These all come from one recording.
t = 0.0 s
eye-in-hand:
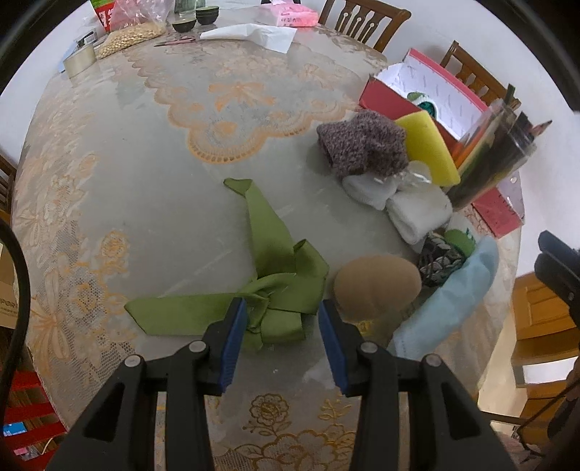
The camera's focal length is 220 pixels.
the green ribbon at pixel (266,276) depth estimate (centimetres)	13.4
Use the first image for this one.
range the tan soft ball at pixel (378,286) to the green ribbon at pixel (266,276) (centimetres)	6.6
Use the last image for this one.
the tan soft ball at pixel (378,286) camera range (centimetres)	11.6
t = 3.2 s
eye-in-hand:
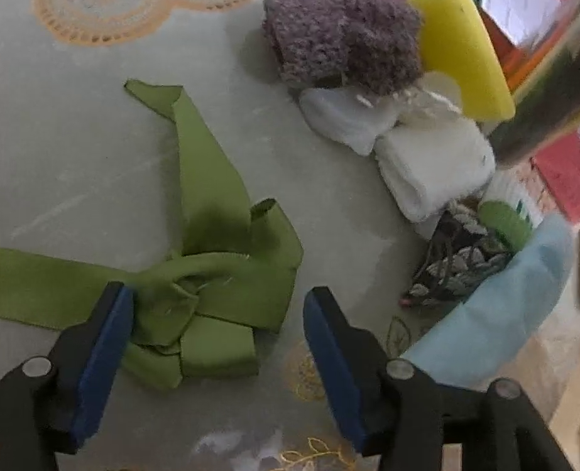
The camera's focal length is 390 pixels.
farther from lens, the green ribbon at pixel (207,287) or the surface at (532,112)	surface at (532,112)
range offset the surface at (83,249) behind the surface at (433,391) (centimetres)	4.3
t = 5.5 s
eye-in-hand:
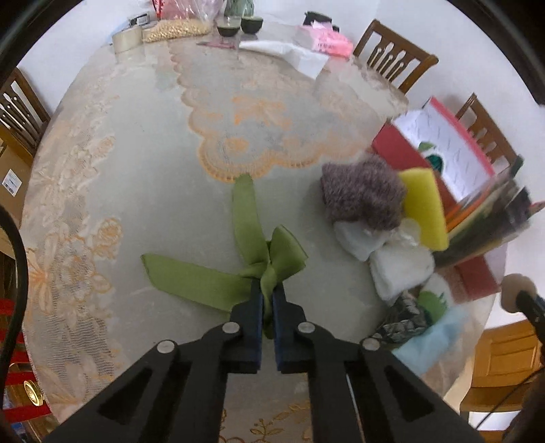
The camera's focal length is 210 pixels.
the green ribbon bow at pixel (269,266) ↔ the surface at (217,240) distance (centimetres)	5.3
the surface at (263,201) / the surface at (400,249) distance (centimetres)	13.0
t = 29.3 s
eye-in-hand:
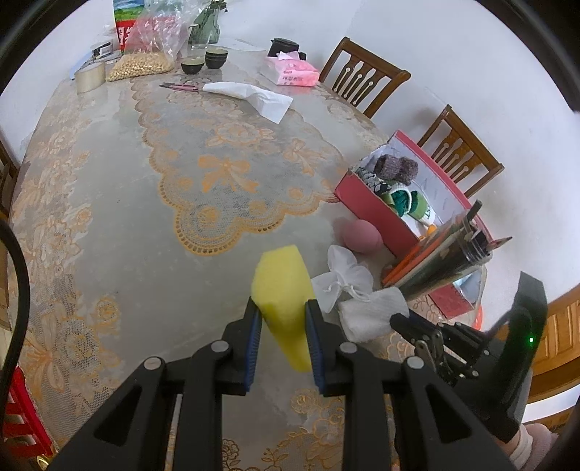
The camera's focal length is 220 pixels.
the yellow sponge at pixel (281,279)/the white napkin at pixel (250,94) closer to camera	yellow sponge
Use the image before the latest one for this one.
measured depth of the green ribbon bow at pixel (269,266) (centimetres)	12.0
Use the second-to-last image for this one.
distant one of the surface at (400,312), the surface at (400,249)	surface at (400,249)
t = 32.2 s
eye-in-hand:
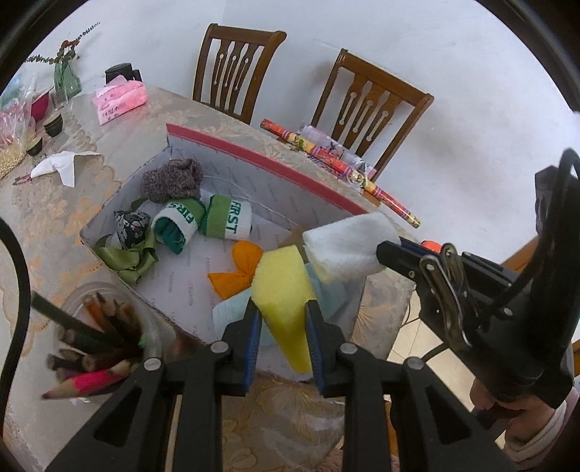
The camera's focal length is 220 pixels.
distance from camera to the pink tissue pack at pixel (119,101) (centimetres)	32.8
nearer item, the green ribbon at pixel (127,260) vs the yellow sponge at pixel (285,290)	yellow sponge
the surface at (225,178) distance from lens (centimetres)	25.6
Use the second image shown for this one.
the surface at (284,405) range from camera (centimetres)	13.6
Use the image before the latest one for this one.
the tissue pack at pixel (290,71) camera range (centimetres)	43.0
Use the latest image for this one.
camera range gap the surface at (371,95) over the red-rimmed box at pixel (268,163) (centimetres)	45.1
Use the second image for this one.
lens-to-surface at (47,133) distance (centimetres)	12.3
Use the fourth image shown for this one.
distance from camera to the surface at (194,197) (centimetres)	23.4
